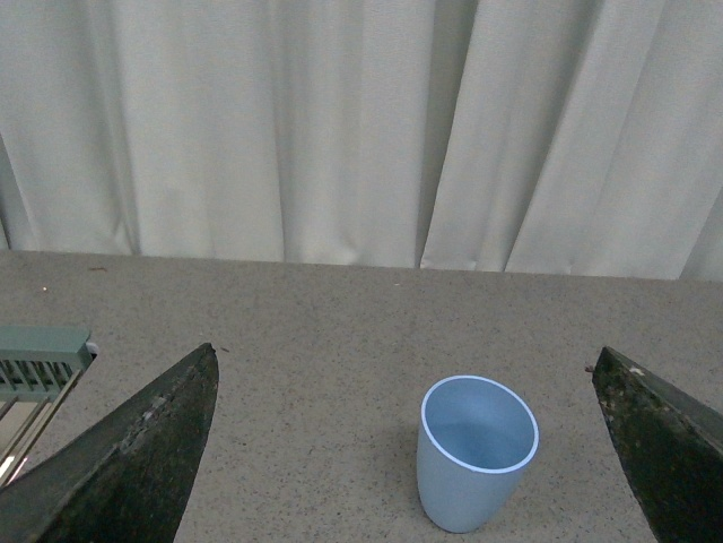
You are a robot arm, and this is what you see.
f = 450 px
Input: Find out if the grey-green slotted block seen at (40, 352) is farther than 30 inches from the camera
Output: no
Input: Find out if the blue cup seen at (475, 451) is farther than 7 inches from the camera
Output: yes
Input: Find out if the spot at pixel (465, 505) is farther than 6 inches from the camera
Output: yes
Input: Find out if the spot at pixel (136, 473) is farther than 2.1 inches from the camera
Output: yes
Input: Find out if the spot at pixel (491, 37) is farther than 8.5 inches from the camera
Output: yes
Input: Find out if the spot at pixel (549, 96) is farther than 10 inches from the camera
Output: yes
